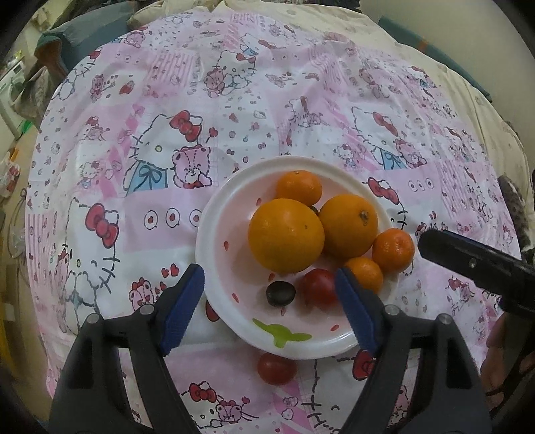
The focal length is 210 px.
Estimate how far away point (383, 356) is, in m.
0.047
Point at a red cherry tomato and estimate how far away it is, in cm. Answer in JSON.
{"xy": [277, 368], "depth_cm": 12.9}
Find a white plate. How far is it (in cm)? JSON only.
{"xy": [214, 213], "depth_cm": 17.8}
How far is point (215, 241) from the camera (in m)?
0.172
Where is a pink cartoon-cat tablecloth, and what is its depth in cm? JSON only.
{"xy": [160, 110], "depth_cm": 24.1}
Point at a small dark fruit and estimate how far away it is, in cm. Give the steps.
Pixel: (280, 293)
Edges: (265, 294), (295, 294)
Size in pixels = 295 - 265 = 30 px
Actual size ~ 2.5 cm
Depth = focal length * actual size / size in pixels = 210 * 2.5 / 30 = 17.5 cm
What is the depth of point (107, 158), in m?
0.180
